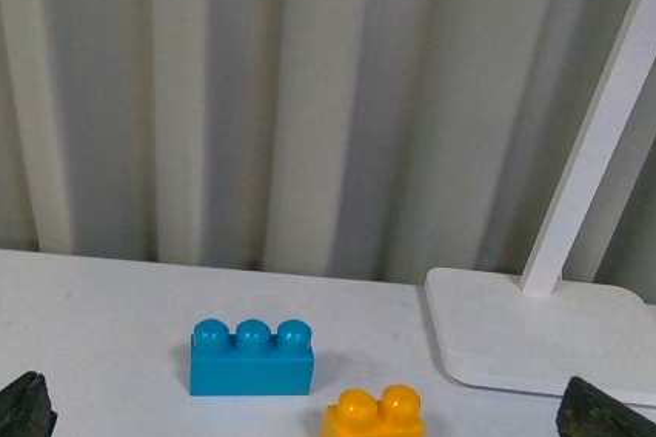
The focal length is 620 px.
<question>If the blue brick located at (x=253, y=360) tows the yellow block located at (x=367, y=433) behind it, which way is the pair heading in the image, left or right?</question>
<answer>Left</answer>
<question>To carry the blue brick located at (x=253, y=360) over to the yellow block located at (x=367, y=433), should the arm head toward the left side of the frame?</question>
<answer>No</answer>
<question>If the photo were read like a map with north at the top, which of the yellow block located at (x=367, y=433) or the blue brick located at (x=253, y=360) would be further south?</question>
<answer>The yellow block</answer>
